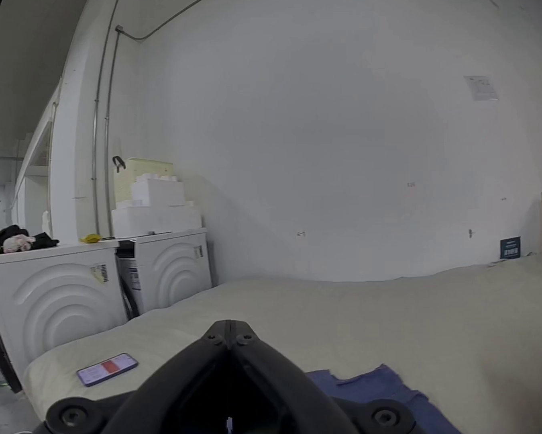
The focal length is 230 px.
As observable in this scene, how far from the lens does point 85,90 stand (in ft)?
4.371

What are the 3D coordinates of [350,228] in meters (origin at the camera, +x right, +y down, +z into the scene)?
(0.436, 0.062, 1.209)

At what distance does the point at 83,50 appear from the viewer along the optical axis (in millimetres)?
1352

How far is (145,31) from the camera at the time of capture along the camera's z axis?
183.8cm

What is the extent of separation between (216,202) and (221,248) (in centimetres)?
32.0

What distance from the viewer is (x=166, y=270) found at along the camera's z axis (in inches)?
41.70

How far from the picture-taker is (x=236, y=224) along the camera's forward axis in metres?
1.479

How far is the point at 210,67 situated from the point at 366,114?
1.231 meters

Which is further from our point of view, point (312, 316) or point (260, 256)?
point (260, 256)

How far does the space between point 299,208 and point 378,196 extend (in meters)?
0.451

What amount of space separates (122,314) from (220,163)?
112.3 centimetres

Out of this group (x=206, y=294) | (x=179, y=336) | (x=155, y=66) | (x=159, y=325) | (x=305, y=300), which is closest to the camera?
(x=179, y=336)

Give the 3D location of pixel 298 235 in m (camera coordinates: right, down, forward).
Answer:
(0.161, 0.105, 1.322)

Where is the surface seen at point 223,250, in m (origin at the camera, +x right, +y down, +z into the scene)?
(-0.324, 0.228, 1.526)

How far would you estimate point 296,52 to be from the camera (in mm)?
1264

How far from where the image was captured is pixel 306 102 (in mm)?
1269

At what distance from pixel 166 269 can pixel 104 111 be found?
1.631 m

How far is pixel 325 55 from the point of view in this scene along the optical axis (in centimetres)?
119.7

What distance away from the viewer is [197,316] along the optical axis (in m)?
0.777

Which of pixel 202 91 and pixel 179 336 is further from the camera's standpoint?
pixel 202 91

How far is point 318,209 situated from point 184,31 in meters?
2.096

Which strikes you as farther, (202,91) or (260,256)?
(202,91)

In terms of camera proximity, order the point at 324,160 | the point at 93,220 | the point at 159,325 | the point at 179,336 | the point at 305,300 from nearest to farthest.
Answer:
the point at 179,336
the point at 159,325
the point at 305,300
the point at 324,160
the point at 93,220
